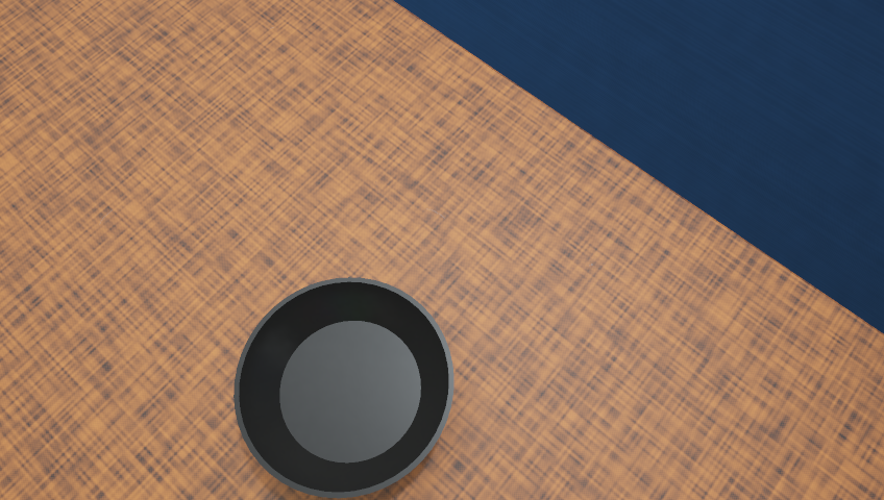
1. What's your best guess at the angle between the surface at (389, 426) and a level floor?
0°
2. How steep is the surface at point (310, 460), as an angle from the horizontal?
52°
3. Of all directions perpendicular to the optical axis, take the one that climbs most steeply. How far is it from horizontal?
22°
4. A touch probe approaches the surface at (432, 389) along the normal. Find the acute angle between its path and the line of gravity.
53°
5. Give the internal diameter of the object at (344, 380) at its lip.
7.7 cm
